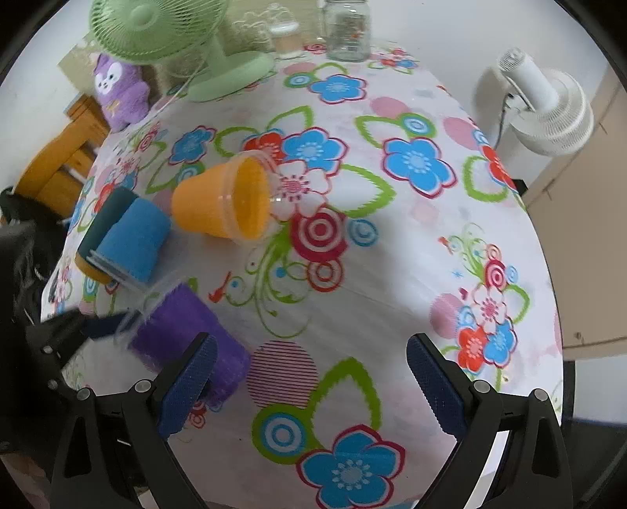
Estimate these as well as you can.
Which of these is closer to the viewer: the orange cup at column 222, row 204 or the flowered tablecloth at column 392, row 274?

the orange cup

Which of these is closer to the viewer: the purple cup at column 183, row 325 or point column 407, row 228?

the purple cup at column 183, row 325

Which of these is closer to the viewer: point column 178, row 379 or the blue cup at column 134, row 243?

point column 178, row 379

